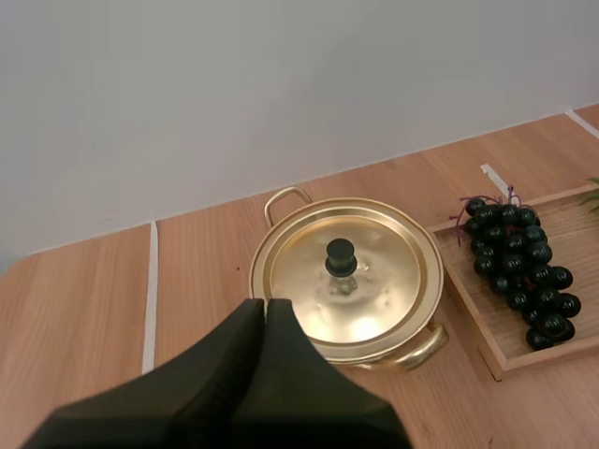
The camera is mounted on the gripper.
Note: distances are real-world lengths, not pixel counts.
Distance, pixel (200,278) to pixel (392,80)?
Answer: 32.6 centimeters
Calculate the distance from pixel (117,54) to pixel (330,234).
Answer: 26.3 centimeters
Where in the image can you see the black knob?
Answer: (342,257)
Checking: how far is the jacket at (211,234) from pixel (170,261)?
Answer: I can't find the jacket in this picture.
